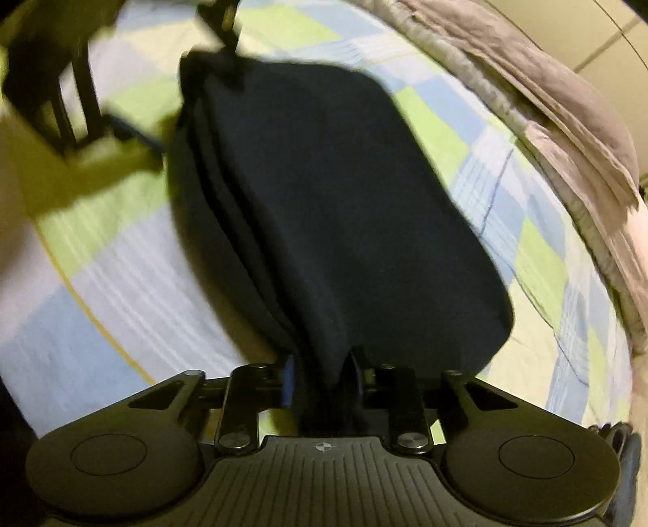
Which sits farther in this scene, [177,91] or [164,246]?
[177,91]

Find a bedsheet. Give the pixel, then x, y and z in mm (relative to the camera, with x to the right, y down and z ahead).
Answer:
[134,284], at (-91, 1, 121)

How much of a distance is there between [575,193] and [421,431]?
2.406ft

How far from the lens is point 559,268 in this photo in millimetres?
361

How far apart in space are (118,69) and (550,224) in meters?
0.62

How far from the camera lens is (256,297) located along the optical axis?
12.5 centimetres

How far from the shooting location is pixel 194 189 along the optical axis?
0.13 m

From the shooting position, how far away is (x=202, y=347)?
128 mm

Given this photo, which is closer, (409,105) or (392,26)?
(409,105)

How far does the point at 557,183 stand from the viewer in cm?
51.1

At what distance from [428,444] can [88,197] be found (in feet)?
0.62

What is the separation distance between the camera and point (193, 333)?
0.13 m

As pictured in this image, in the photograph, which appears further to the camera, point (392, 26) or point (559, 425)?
point (392, 26)

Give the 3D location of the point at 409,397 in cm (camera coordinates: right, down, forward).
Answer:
(2.3, 3.2, 7.8)

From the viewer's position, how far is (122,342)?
0.359ft

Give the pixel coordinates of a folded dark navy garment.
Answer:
[324,211]

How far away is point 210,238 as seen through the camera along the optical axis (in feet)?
0.42

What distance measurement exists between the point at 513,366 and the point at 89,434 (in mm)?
292

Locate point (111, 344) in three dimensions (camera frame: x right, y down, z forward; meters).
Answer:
(-0.096, 0.028, 0.107)
